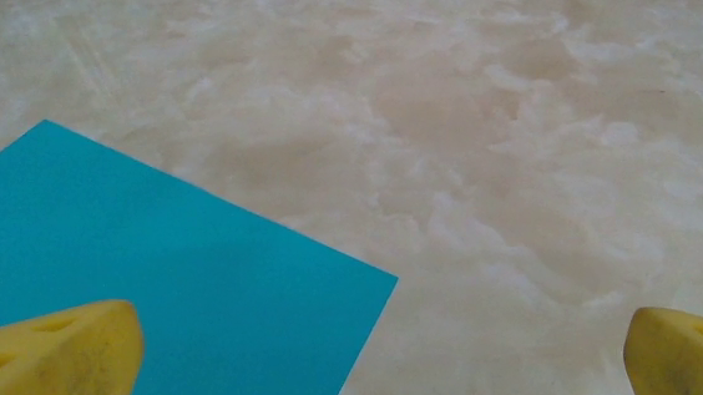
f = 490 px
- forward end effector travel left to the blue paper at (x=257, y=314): 5.8 centimetres
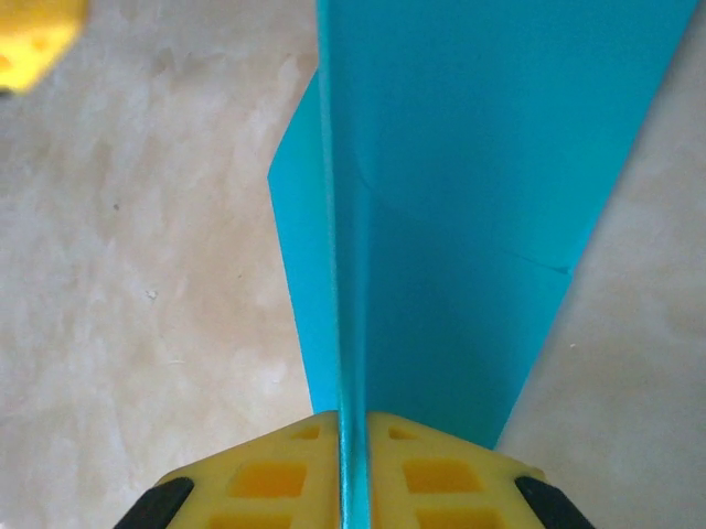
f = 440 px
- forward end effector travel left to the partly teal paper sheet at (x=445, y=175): 3.2 centimetres
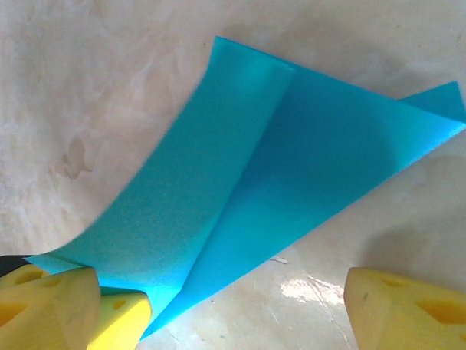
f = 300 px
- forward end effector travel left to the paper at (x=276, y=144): 2.9 centimetres
